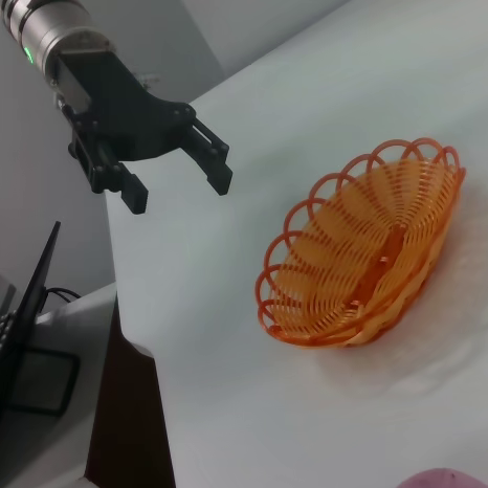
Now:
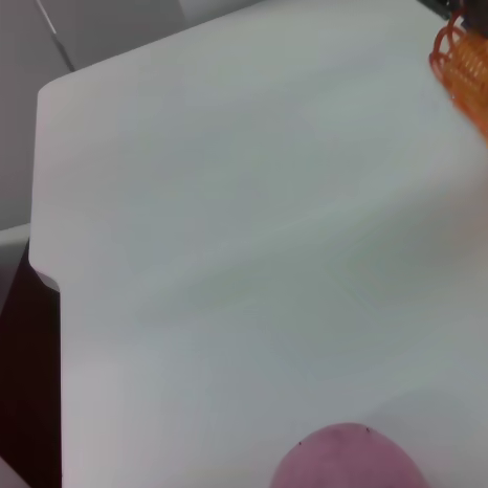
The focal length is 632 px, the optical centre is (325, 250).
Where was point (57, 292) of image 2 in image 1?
[151, 358]
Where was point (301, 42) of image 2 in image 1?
[334, 75]
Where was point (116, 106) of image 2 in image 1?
[174, 169]
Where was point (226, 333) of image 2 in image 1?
[311, 383]
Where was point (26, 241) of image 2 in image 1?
[113, 300]
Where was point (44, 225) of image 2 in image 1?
[130, 297]
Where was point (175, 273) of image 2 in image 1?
[254, 329]
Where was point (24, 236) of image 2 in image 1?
[110, 295]
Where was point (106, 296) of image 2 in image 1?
[196, 360]
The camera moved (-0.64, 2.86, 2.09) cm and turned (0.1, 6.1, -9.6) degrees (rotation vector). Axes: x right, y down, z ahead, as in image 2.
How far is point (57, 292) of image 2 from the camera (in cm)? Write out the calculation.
Match in image 1: (151, 358)
Lens distortion: small
Corrected for the turn = (151, 358) rotated by (-0.1, -6.1, 9.6) degrees = (60, 326)
Disparity in y = 326 - 292 = 34 px
Pixels from centre = 326 - 250 = 76 px
Depth = (focal length * move down - pixels from centre * move ahead) / disparity = (632 * 2.86 - 76 * 2.09) / 34 = (1807.52 - 158.84) / 34 = 1648.68 / 34 = 48.5 cm
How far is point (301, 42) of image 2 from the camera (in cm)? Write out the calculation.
Match in image 1: (334, 75)
Lens distortion: small
Corrected for the turn = (334, 75) rotated by (-0.1, -6.1, 9.6) degrees = (296, 74)
Disparity in y = 74 - 42 = 32 px
Pixels from centre = 74 - 250 = -176 px
Depth = (focal length * move down - pixels from centre * move ahead) / disparity = (632 * 2.86 - (-176) * 2.09) / 32 = (1807.52 - (-367.84)) / 32 = 2175.36 / 32 = 68.0 cm
